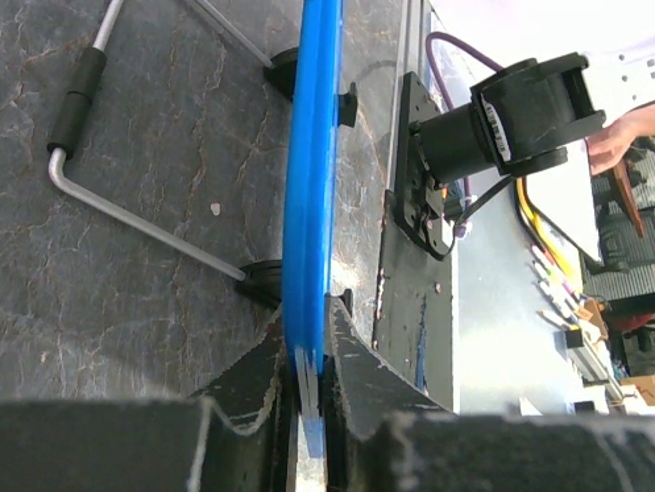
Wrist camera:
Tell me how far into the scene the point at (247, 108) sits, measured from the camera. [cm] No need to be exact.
~31 cm.

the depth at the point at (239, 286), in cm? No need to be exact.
~26 cm.

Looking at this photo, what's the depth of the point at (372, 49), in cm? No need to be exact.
~49 cm.

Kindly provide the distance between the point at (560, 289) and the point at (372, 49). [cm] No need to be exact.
~54 cm.

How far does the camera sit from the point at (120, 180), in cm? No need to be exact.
~22 cm.

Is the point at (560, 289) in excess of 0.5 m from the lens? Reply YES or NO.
YES.

